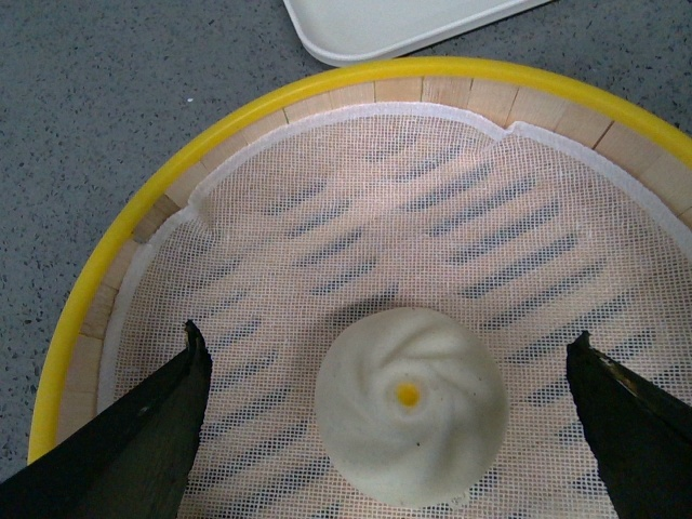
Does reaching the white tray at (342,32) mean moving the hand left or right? left
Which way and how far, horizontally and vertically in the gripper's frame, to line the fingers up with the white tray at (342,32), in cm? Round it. 1cm left and 6cm up
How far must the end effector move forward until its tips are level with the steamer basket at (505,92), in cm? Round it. 8cm
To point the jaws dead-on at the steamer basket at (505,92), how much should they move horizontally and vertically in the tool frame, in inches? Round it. 2in right and 2in up
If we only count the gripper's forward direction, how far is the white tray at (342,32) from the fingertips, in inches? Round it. 8in
